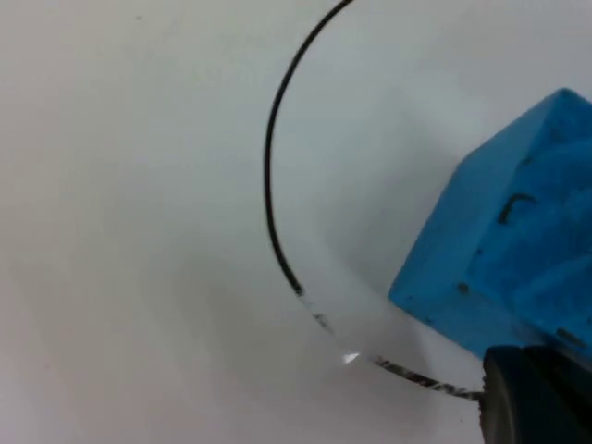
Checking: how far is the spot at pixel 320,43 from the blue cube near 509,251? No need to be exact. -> 4 inches
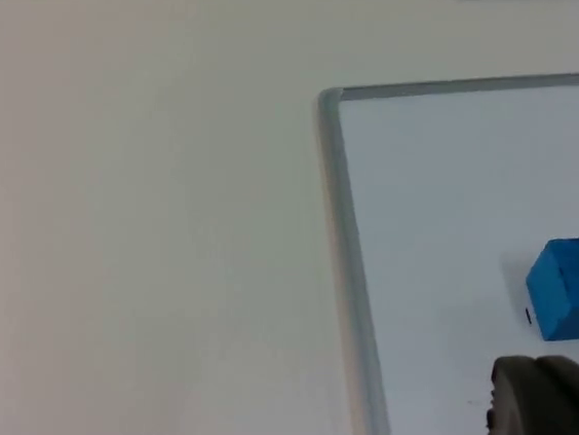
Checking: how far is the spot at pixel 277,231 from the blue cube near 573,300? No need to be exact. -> 8 inches
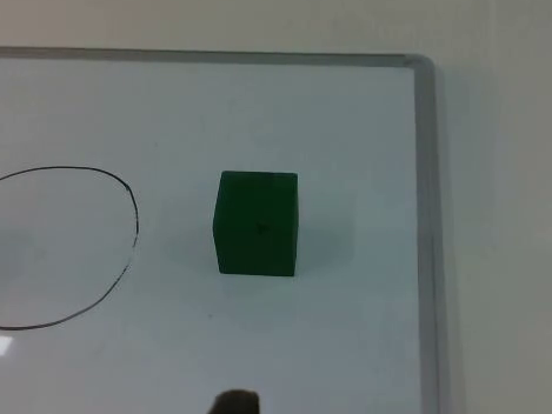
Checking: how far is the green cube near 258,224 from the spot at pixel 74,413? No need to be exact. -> 6 inches
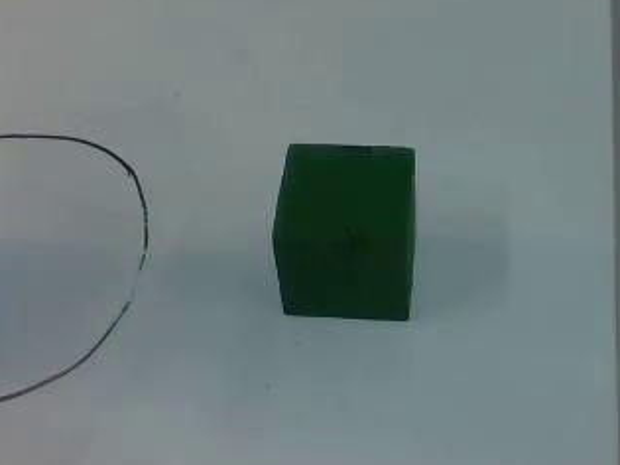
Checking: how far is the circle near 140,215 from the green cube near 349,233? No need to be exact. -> 5 inches
